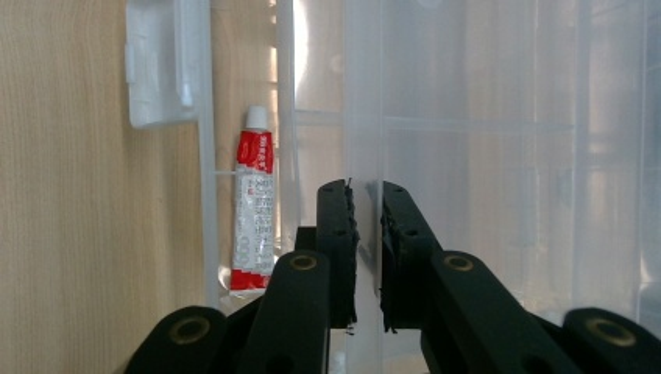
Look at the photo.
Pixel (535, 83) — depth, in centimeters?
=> Somewhere near 20.8 centimeters.
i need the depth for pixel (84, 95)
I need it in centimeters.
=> It's roughly 21.3 centimeters from the lens.
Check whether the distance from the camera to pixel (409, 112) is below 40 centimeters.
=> yes
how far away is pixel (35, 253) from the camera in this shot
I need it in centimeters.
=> Somewhere near 20.5 centimeters.
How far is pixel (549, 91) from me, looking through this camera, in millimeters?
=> Somewhere near 212 millimeters.
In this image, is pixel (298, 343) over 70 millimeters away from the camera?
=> no
